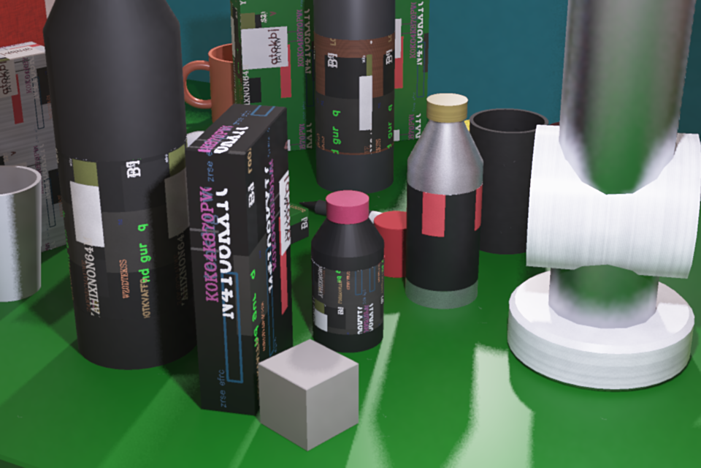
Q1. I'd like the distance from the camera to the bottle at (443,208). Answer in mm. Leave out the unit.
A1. 863

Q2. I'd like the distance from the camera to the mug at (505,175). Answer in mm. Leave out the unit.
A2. 958

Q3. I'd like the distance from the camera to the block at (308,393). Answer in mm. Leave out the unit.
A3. 707

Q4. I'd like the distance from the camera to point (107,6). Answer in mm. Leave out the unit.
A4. 722

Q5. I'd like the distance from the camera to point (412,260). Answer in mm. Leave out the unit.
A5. 894

